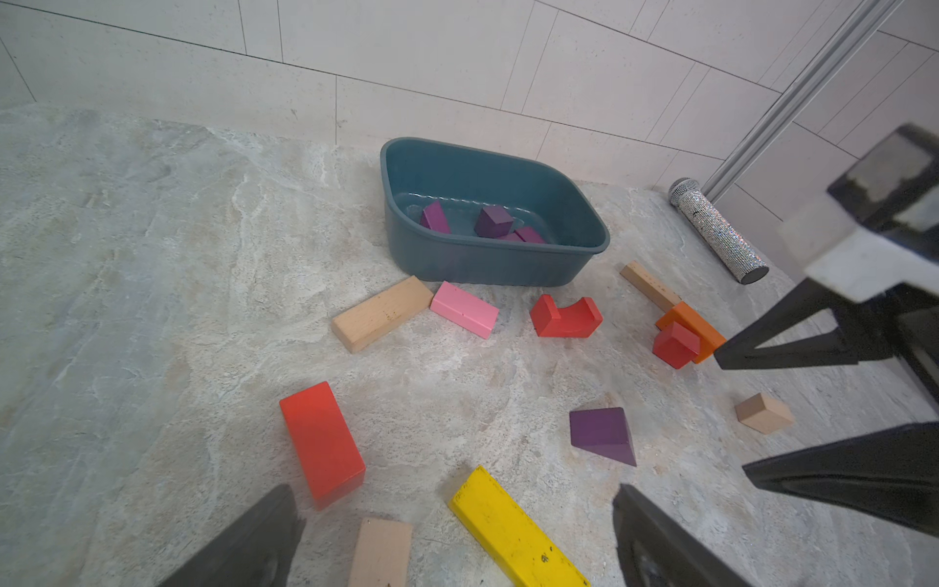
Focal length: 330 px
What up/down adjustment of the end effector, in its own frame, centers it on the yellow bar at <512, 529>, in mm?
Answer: down 124 millimeters
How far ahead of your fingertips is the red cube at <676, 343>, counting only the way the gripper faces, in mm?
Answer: 230 millimeters
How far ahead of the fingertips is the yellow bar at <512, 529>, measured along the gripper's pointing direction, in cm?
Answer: 5.9 centimeters
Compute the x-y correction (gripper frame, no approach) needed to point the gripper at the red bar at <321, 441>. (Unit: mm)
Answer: left 84 millimeters; down 73 millimeters
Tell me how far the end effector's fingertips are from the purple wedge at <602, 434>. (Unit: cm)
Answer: 21.5 centimeters
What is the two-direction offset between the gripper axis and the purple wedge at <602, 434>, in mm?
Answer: right 116 millimeters; down 125 millimeters
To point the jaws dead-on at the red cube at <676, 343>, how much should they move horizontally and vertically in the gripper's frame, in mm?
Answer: right 229 millimeters; down 110 millimeters
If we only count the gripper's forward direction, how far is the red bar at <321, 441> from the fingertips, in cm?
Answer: 7.8 centimeters
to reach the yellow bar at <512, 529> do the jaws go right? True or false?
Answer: true
